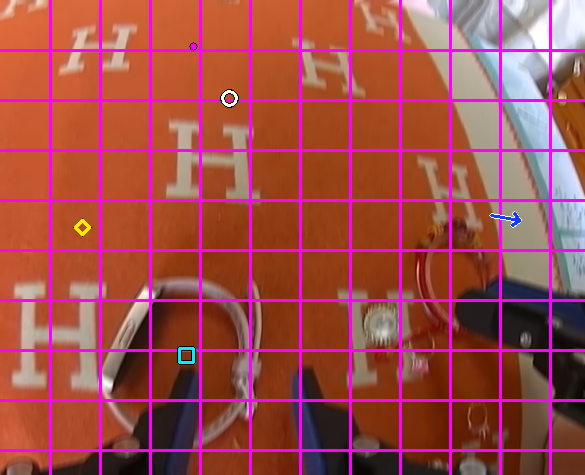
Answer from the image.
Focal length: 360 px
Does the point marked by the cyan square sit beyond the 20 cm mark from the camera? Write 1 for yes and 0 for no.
0
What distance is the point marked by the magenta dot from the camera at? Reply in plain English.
The depth is 20.5 cm.
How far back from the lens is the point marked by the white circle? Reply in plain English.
It's 19.6 cm away.
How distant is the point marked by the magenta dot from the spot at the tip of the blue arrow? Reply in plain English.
Around 26.0 cm, point to point.
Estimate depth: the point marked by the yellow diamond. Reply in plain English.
14.7 cm from the camera.
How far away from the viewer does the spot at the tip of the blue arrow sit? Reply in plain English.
The spot at the tip of the blue arrow sits about 24.1 cm away.
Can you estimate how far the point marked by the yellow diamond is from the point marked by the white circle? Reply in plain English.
I get 10.8 cm.
